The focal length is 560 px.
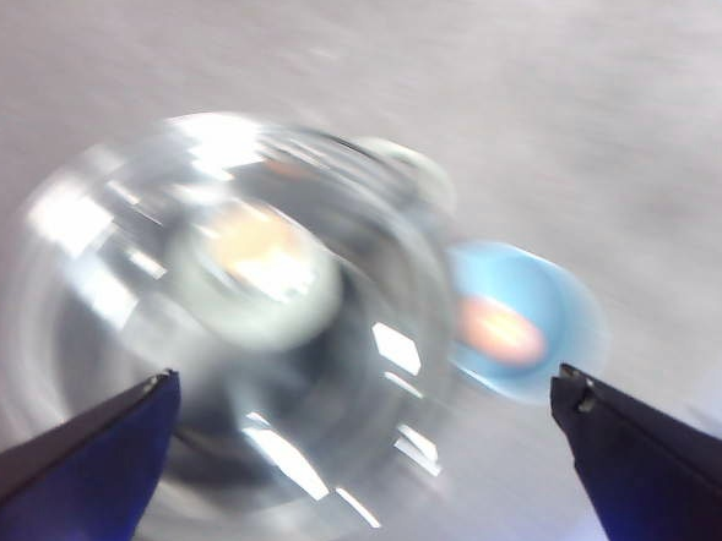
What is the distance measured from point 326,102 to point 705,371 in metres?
0.42

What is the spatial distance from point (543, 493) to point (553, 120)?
59.7 cm

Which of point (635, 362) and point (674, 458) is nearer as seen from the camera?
point (674, 458)

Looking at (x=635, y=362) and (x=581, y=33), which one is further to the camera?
(x=581, y=33)

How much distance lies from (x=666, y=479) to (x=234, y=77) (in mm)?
541

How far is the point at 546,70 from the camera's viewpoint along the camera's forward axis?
2.062 ft

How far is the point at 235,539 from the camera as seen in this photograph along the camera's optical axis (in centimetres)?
6.1

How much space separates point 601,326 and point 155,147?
385 millimetres

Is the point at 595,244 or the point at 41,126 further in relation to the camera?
the point at 595,244

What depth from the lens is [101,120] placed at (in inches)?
19.44

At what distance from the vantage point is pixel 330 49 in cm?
58.7

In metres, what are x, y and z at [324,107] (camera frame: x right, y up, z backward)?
(-0.036, 0.161, -0.549)

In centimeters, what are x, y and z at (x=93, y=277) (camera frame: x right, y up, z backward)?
(-15.9, -0.4, -33.6)

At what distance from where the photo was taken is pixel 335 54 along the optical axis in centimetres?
58.5

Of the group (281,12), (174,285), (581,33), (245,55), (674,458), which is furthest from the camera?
(581,33)

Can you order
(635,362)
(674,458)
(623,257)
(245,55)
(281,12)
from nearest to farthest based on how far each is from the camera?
1. (674,458)
2. (635,362)
3. (623,257)
4. (245,55)
5. (281,12)

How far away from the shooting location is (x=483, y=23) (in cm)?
64.8

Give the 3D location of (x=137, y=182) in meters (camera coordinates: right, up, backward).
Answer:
(-0.131, 0.052, -0.330)

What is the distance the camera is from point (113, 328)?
34.2cm

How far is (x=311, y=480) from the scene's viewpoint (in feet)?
0.32

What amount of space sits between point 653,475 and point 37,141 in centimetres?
52.0

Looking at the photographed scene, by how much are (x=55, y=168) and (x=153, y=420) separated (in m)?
0.44

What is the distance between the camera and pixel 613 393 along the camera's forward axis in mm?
97
